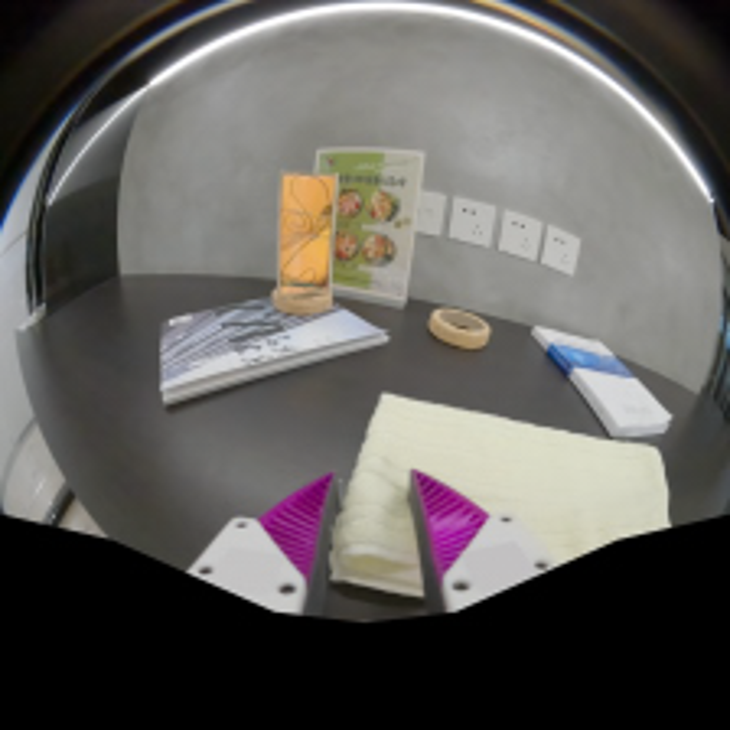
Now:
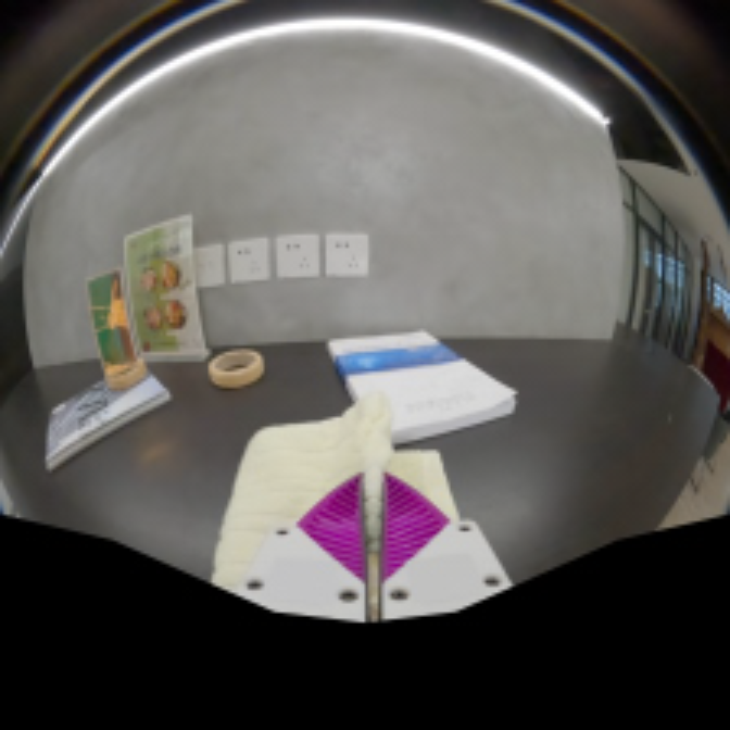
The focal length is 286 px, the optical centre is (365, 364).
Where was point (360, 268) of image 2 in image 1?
[568, 267]
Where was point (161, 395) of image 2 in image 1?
[376, 336]
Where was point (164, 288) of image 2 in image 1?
[371, 218]
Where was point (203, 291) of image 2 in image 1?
[411, 236]
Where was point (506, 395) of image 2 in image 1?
[665, 418]
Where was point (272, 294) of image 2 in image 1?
[486, 263]
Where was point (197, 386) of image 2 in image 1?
[410, 334]
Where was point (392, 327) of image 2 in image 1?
[577, 329]
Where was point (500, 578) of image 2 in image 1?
on the gripper
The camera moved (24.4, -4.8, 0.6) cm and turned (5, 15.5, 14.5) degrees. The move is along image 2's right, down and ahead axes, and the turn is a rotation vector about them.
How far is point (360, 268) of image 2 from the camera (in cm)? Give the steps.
Match in image 1: (568, 267)
Lens distortion: too large to triangulate
Estimated depth ≈ 57.5 cm
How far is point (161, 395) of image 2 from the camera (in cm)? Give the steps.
Match in image 1: (376, 336)
Lens distortion: too large to triangulate
Estimated depth ≈ 38.5 cm
